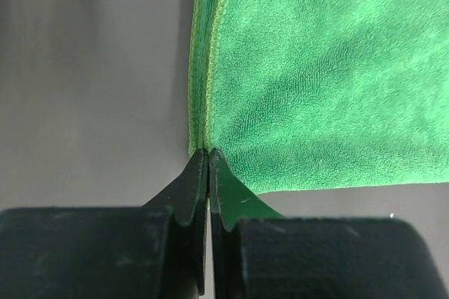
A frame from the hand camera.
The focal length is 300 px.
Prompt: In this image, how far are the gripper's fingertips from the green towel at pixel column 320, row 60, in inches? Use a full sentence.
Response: The Euclidean distance from the gripper fingertips to the green towel is 3.1 inches.

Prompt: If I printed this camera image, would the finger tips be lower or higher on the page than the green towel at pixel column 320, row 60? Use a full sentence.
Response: The finger tips are lower in the camera image.

